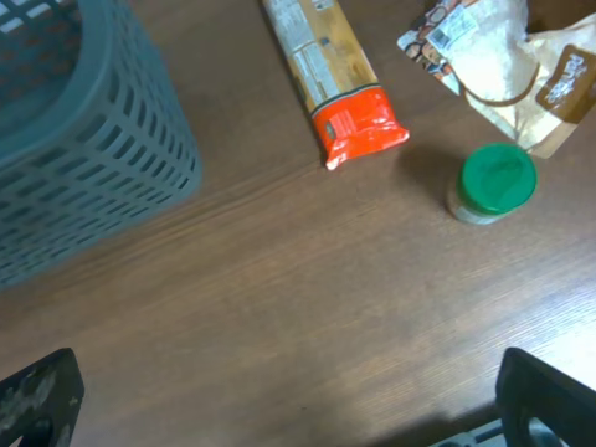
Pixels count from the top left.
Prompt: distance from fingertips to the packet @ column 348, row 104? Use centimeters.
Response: 41.2

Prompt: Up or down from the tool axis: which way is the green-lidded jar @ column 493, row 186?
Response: down

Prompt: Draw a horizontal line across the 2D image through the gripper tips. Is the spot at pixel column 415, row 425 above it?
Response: no

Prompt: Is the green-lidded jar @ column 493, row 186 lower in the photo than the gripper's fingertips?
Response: no

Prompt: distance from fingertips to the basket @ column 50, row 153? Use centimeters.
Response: 25.2

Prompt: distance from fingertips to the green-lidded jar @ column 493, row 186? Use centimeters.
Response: 33.8

